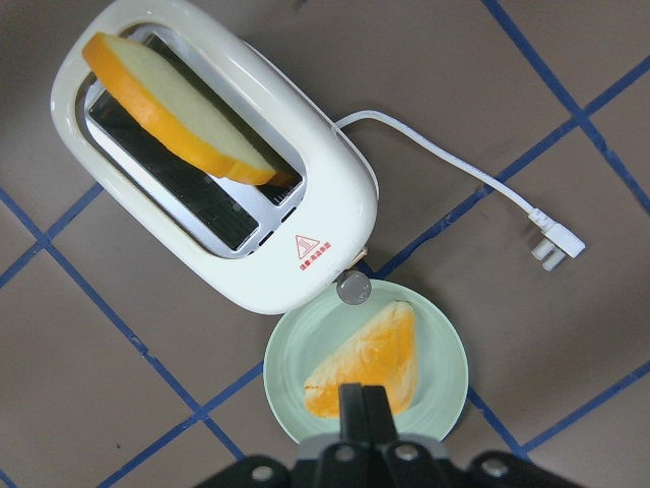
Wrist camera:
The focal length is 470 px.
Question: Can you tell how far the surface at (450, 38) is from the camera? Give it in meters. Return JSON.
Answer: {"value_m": 0.416}

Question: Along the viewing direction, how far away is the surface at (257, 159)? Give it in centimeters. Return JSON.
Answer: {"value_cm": 29.2}

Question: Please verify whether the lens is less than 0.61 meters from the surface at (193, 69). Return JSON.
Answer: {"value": true}

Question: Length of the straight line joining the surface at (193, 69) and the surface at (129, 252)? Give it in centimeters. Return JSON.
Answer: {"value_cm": 25.5}

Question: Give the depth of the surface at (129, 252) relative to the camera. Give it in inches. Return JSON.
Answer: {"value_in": 18.8}

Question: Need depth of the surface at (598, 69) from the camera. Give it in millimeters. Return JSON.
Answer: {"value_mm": 411}

